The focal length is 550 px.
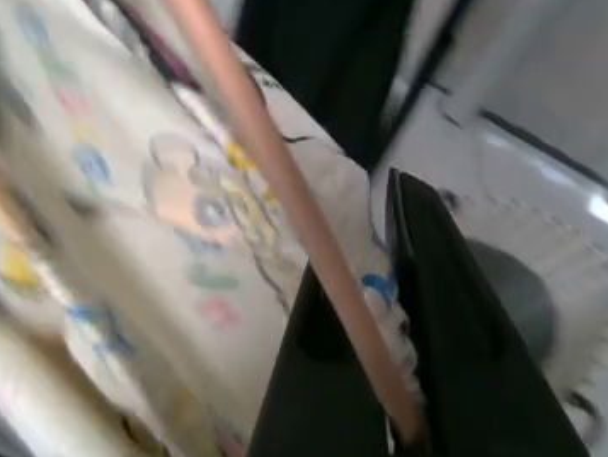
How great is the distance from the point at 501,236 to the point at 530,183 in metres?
0.590

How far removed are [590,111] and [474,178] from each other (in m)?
0.327

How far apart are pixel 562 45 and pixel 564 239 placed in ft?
1.887

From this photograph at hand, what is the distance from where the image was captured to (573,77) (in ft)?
4.166

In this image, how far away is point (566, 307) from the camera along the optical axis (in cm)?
95.1

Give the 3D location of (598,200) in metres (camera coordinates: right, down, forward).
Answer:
(0.811, -0.077, 1.461)

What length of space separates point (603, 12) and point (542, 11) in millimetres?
142

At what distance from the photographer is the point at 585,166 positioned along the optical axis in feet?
4.777

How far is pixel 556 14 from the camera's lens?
3.695 feet

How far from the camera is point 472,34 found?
1.281 meters

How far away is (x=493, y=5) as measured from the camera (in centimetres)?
117.9

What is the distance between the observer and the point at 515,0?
114.6 centimetres

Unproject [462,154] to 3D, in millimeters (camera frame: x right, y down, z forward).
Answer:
(427, -199, 1449)

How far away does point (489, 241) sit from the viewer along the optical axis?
0.966m

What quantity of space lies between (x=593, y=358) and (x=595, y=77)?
753 millimetres

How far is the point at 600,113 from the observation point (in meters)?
1.307

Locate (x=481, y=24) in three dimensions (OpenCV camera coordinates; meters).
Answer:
(0.413, -0.474, 1.237)

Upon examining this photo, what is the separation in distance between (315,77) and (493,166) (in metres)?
1.029
